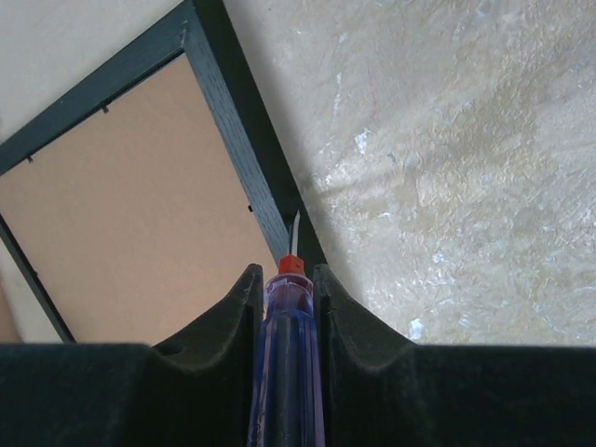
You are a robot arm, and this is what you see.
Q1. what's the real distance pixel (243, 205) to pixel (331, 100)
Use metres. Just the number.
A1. 0.088

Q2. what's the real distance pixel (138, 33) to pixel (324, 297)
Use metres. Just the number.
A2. 0.228

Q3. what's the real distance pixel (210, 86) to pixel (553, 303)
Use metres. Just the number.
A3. 0.213

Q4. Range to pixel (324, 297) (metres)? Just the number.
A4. 0.106

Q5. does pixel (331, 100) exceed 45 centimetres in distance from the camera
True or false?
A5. False

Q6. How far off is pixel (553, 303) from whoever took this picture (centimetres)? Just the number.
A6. 20.1

